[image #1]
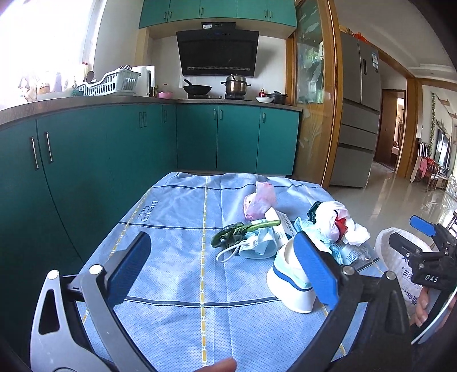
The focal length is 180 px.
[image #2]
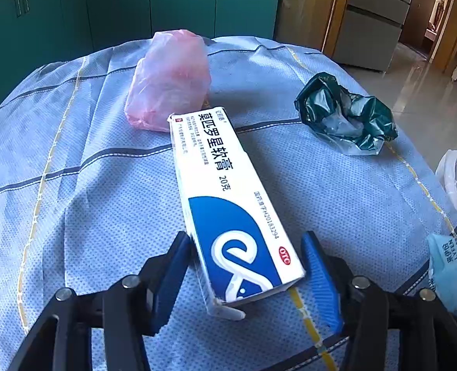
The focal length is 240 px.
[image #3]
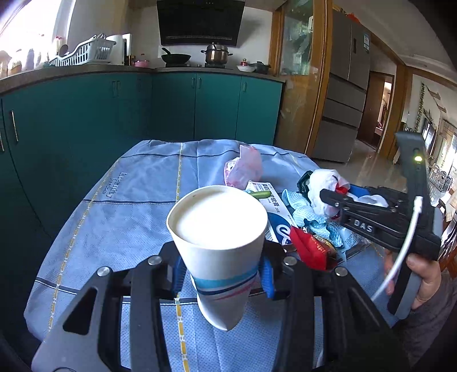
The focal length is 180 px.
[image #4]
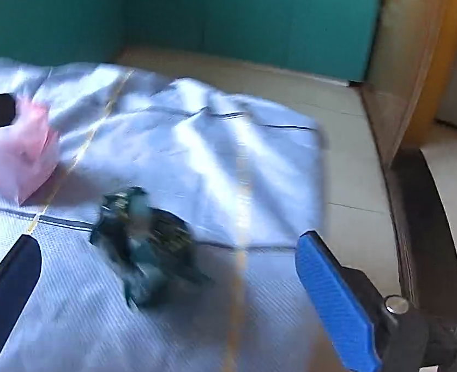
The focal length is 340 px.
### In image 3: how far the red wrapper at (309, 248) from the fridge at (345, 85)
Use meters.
2.00

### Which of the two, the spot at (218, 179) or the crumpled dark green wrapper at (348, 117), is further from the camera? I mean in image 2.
crumpled dark green wrapper at (348, 117)

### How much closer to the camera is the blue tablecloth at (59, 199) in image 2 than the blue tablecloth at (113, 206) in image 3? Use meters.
0.11

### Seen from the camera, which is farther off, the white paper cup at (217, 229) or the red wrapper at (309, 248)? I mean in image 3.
red wrapper

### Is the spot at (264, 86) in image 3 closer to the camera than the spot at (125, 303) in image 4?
No.

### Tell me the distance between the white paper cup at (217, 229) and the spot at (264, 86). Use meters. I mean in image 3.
1.75

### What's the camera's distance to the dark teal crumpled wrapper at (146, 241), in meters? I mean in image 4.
0.17

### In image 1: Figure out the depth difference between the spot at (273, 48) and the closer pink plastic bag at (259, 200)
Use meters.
1.38

